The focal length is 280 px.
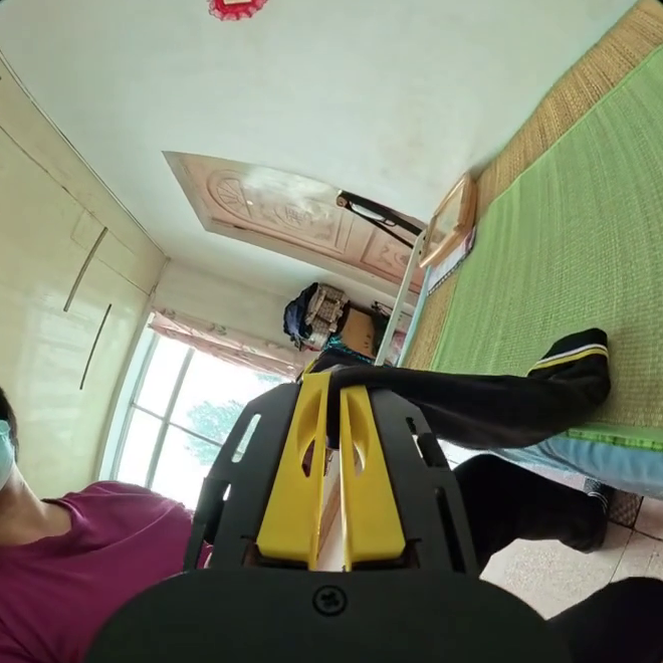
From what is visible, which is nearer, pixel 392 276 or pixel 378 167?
pixel 378 167

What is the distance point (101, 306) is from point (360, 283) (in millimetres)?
2836

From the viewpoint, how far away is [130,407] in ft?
10.972

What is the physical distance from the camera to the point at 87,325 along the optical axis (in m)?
2.433

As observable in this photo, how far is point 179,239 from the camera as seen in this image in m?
2.909

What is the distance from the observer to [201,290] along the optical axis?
134.92 inches

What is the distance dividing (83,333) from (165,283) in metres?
1.293

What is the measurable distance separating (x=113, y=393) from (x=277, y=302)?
2606 millimetres

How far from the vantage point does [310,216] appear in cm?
200.7

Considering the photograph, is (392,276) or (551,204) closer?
(551,204)

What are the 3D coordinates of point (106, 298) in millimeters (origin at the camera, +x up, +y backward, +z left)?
(478, -2632, 2539)

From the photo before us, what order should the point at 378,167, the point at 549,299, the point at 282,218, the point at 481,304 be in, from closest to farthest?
the point at 549,299 → the point at 481,304 → the point at 378,167 → the point at 282,218

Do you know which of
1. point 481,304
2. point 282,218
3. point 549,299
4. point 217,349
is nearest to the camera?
point 549,299

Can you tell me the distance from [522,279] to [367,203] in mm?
1167

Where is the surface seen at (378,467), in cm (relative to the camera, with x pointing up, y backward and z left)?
(-3.8, -7.2, -1.3)

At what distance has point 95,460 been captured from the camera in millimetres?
2862

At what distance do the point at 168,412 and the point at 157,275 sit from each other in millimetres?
1872

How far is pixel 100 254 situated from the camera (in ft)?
7.669

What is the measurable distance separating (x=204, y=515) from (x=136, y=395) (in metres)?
4.385

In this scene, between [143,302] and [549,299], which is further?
[143,302]

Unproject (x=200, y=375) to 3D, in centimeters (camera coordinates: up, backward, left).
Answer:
(-53.1, -346.0, 174.0)

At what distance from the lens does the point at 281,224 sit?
2.222 meters

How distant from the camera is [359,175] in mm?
1353
